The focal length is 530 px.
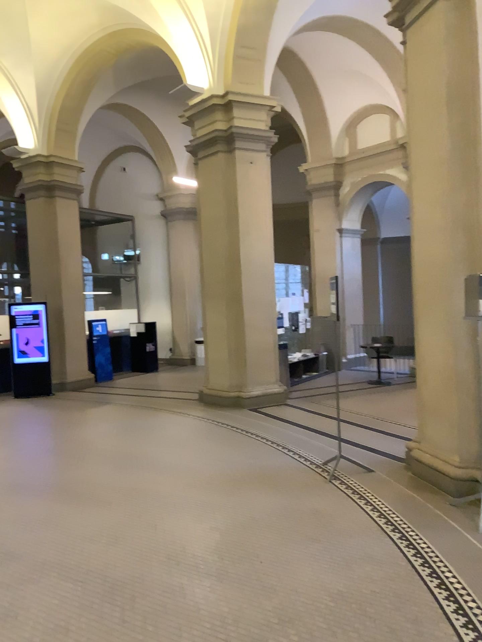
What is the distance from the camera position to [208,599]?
290cm

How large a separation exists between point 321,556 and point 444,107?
3.45 metres

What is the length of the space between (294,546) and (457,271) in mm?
2430

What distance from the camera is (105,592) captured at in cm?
301

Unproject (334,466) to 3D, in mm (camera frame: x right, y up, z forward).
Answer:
(868, -1410, 4938)

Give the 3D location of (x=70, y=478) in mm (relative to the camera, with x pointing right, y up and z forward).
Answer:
(-1558, -1517, 4906)

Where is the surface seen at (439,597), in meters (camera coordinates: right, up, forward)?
(1.05, -1.49, 2.82)

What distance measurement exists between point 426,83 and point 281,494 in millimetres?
3595

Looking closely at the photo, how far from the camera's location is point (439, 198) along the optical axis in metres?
4.31

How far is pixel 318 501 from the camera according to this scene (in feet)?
13.7

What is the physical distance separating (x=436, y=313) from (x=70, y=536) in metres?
3.29

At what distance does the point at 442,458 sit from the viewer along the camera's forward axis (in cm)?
441

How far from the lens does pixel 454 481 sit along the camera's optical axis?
167 inches

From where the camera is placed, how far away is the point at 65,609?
2857 millimetres

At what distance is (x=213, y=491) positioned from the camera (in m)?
4.47

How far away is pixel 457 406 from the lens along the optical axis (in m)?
4.26
